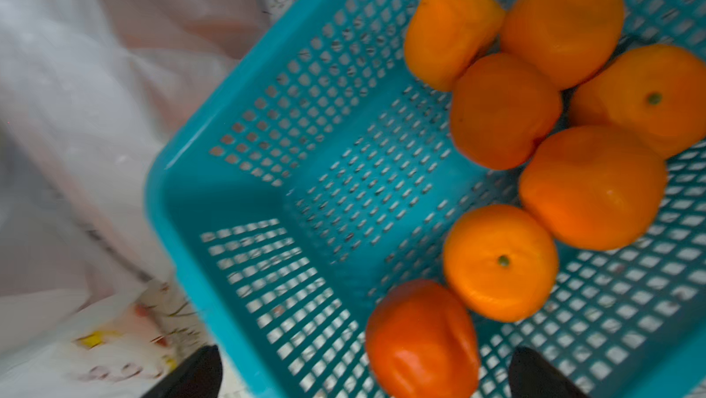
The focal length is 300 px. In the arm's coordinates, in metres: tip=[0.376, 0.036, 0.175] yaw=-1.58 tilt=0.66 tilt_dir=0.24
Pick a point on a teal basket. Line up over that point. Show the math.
Teal basket: pixel (232, 164)
Spot straight below the gripper: (397, 310)
Error right in the image ≈ -0.116 m
Error up in the image ≈ 0.089 m
Image right, in the arm's axes = (cos(yaw), sin(yaw)) = (cos(-1.58), sin(-1.58)) = (-0.009, -1.000)
Image up, in the arm's axes = (-sin(yaw), cos(yaw)) = (1.000, -0.009)
Move = error right × image right + error up × image up = -0.116 × (-0.009, -1.000) + 0.089 × (1.000, -0.009) = (0.090, 0.115) m
Goal = tip + move = (0.376, 0.036) + (0.090, 0.115) = (0.466, 0.151) m
Distance to move = √(0.090² + 0.115²) = 0.146 m
Lined up already (within 0.02 m)? 0.146 ≥ 0.02, so no
